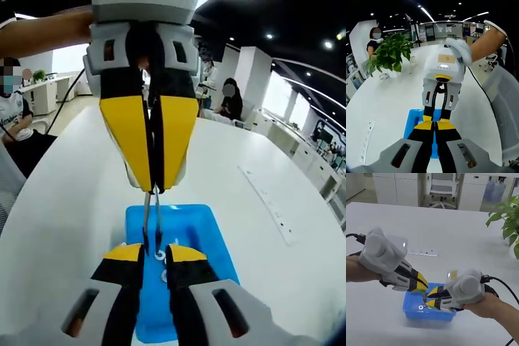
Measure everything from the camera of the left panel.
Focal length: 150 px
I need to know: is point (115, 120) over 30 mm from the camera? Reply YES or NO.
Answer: YES
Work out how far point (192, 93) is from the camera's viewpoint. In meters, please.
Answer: Its depth is about 0.074 m.
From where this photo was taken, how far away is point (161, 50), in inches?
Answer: About 3.0 in from the camera.
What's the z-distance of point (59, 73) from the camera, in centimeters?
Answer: I'd say 263.8 cm.
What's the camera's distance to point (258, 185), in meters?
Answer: The depth is 0.405 m.
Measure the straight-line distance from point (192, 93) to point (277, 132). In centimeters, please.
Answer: The distance is about 320.6 cm.
